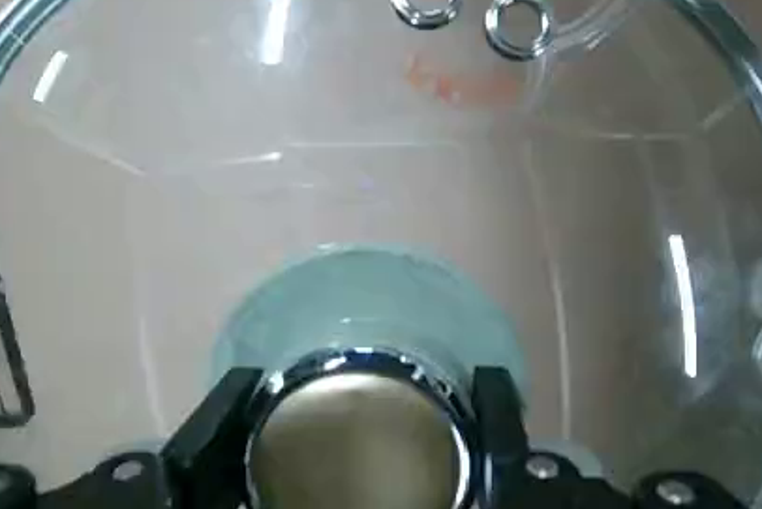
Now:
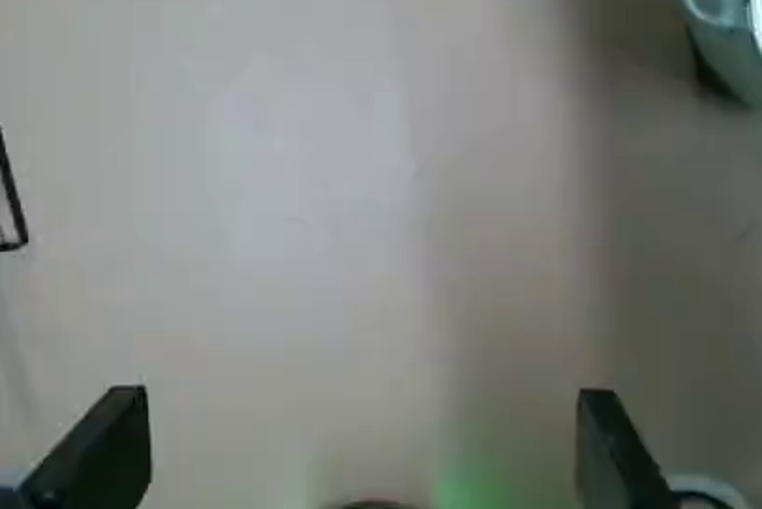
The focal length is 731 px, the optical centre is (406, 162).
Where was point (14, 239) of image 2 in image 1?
[16, 412]
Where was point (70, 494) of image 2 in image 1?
on the gripper
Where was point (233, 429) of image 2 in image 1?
out of view
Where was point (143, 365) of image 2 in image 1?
out of view
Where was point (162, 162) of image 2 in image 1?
[202, 331]
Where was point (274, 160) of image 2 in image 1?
hidden
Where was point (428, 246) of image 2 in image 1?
hidden
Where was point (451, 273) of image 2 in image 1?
hidden
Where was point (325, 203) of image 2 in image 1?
hidden
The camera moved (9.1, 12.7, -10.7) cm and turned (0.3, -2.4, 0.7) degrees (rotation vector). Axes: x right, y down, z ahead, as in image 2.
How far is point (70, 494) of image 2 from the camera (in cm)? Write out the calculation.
Match in image 1: it moves with the camera, so can't triangulate
Estimated depth ≈ 10.8 cm
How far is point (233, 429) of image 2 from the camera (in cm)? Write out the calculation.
Match in image 1: out of view, so can't triangulate
Estimated depth ≈ 71.5 cm
